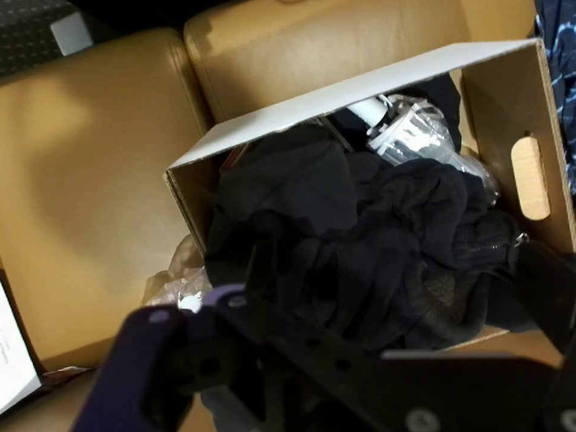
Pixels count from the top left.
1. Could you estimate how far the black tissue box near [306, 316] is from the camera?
I don't see the black tissue box anywhere in the frame.
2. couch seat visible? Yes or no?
yes
